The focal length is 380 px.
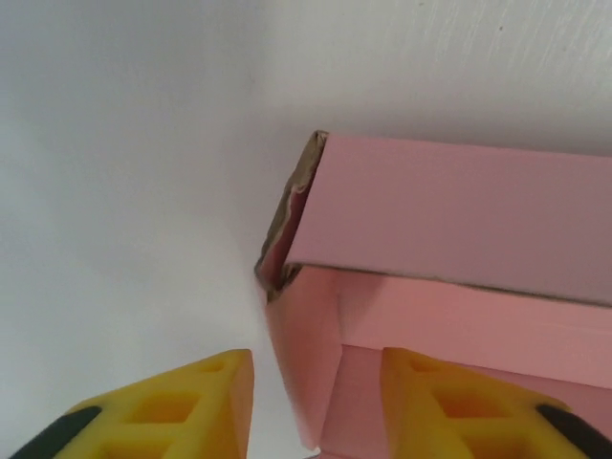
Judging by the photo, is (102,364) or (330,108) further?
(102,364)

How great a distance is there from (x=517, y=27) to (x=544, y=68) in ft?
0.038

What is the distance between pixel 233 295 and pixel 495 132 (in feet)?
0.381

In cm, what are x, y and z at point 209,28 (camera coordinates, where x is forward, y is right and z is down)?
(9.9, -2.5, -5.3)

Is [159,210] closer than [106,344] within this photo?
Yes

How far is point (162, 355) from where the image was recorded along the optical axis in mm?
211

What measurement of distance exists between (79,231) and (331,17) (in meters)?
0.138

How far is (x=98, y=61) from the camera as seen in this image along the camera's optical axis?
0.370ft

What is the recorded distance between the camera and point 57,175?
146 mm

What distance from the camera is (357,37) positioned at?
0.298 feet

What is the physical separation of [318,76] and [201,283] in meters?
0.103

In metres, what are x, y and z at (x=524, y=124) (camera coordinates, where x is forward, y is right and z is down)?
(0.093, 0.055, -0.026)

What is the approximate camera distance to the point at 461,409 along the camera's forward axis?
0.234 feet

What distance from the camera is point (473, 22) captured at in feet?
0.272

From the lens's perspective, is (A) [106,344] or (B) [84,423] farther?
(A) [106,344]

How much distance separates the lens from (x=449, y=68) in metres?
0.090

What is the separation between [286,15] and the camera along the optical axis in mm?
92
